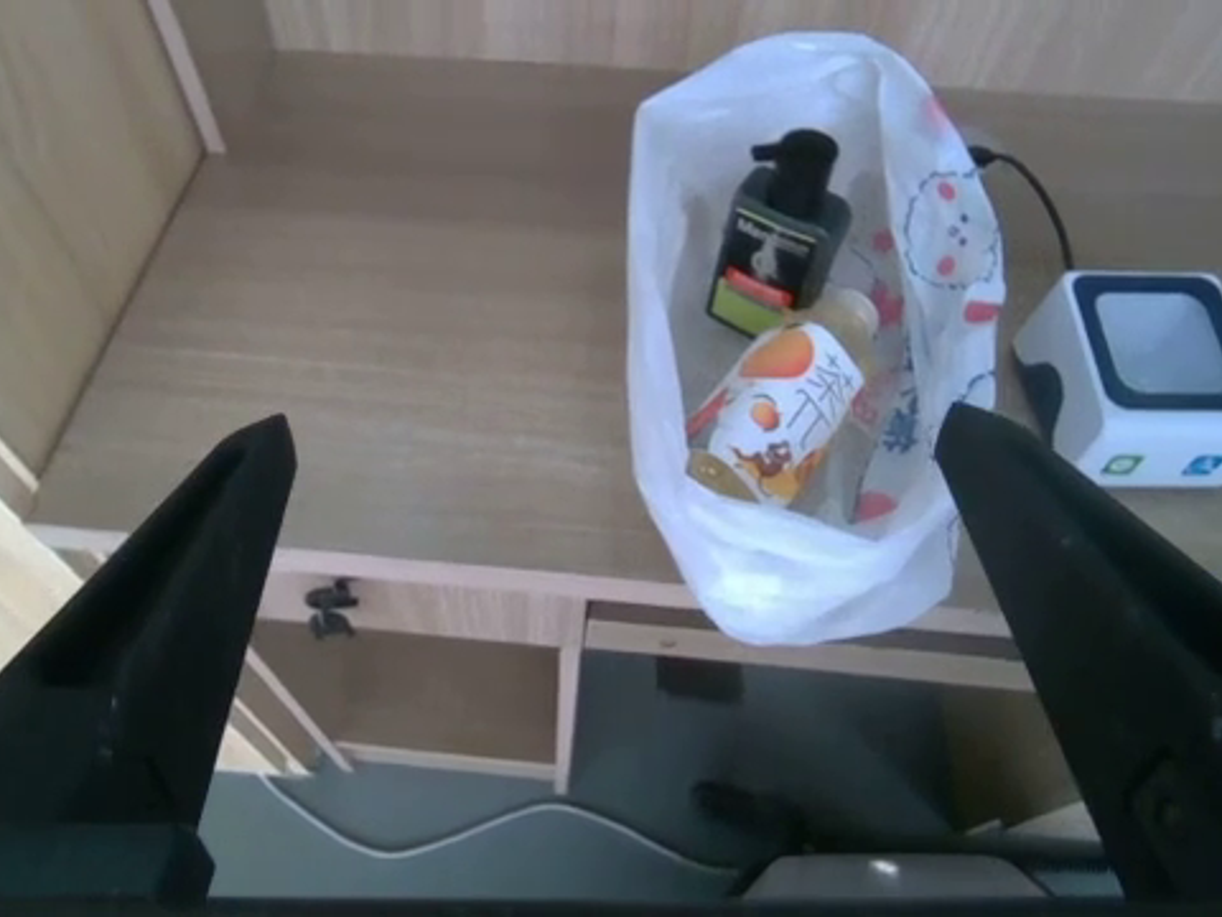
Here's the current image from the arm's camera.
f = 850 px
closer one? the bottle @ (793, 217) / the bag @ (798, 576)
the bag
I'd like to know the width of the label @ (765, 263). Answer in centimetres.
~5 cm
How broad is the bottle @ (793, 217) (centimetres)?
~6 cm
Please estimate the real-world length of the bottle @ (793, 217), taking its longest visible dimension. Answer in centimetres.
~12 cm
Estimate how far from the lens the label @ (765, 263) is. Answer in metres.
~0.47 m
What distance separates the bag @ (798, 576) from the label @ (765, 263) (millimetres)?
~195 mm
